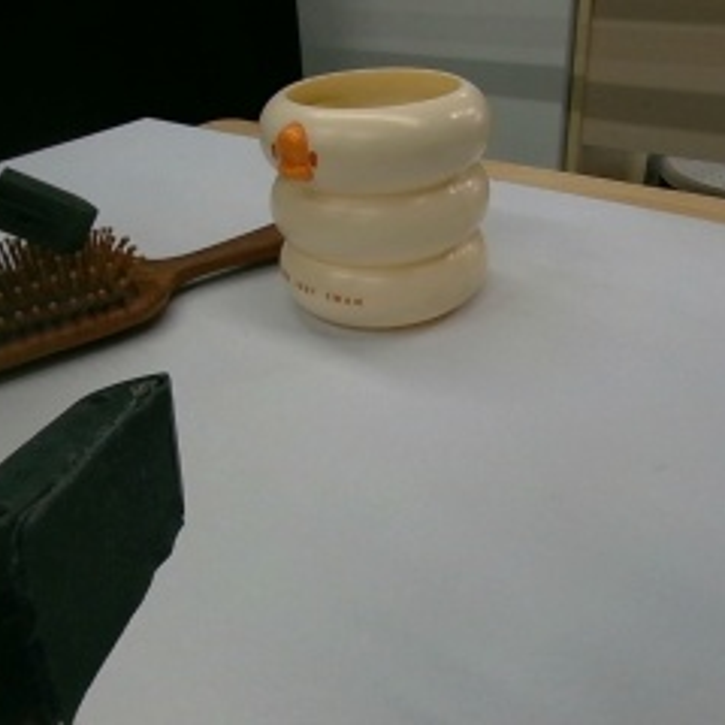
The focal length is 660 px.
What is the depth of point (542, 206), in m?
0.422
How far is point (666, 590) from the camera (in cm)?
18.4
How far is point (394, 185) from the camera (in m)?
0.265
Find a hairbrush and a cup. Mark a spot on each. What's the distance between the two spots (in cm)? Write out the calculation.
Hairbrush: pixel (19, 309), depth ≈ 29.1 cm
Cup: pixel (376, 194), depth ≈ 26.9 cm
Difference in the image plane ≈ 16.6 cm
Depth difference = 29.1 - 26.9 = 2.2 cm
Straight-line distance = sqrt(difference in the image plane^2 + depth difference^2) = sqrt(16.6^2 + 2.2^2) = 16.7 cm
